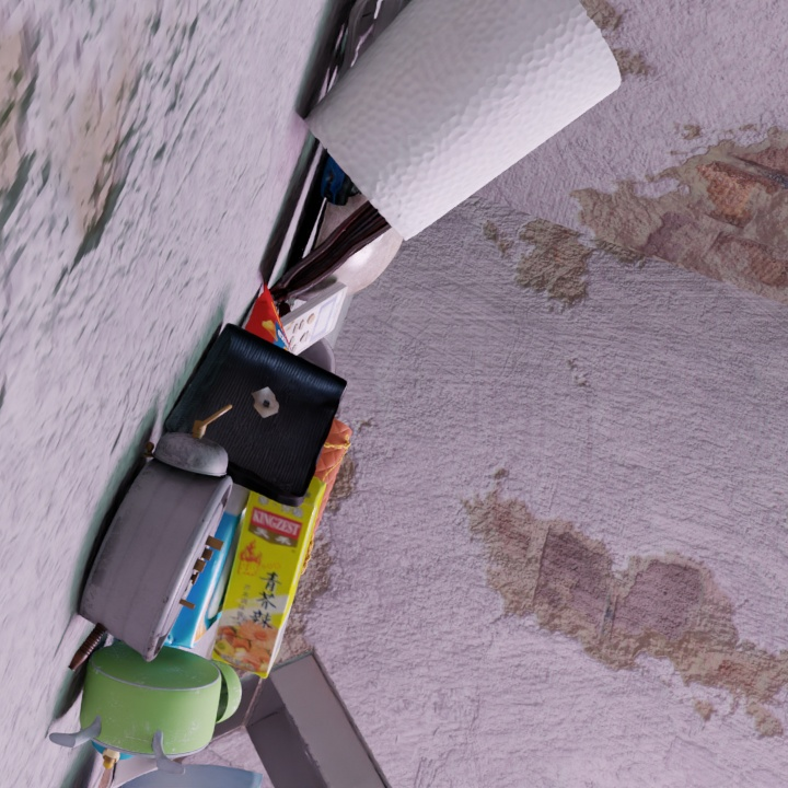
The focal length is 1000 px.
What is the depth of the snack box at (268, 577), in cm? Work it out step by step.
Opposite edges: (316, 477), (259, 677)
Physical span across the line of sight ~ 13.0 cm
Apparent span = sqrt((316 - 259)**2 + (677 - 477)**2) = 208 px
Depth = focal length * physical span / apparent span = 1000 * 13.0 / 208 = 62.5 cm
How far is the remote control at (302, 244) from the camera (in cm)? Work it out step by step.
Opposite edges: (329, 156), (278, 305)
Physical span across the line of sight ~ 14.0 cm
Apparent span = sqrt((329 - 278)**2 + (305 - 156)**2) = 157 px
Depth = focal length * physical span / apparent span = 1000 * 14.0 / 157 = 89.2 cm
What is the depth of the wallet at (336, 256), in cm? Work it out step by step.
Opposite edges: (271, 294), (380, 213)
Physical span across the line of sight ~ 10.3 cm
Apparent span = sqrt((380 - 271)**2 + (294 - 213)**2) = 136 px
Depth = focal length * physical span / apparent span = 1000 * 10.3 / 136 = 75.7 cm
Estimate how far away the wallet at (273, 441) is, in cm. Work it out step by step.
Opposite edges: (187, 379), (322, 447)
Physical span across the line of sight ~ 9.0 cm
Apparent span = sqrt((322 - 187)**2 + (447 - 379)**2) = 151 px
Depth = focal length * physical span / apparent span = 1000 * 9.0 / 151 = 59.6 cm
